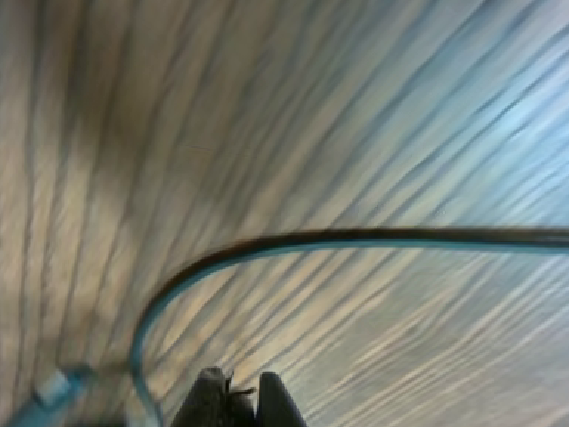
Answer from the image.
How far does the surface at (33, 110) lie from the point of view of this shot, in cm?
about 11.1 cm
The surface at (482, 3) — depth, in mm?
about 99 mm
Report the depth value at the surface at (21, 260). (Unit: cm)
about 14.4 cm
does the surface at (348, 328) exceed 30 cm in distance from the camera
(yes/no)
no
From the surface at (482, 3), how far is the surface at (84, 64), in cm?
about 8.5 cm
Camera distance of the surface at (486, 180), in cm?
about 12.8 cm
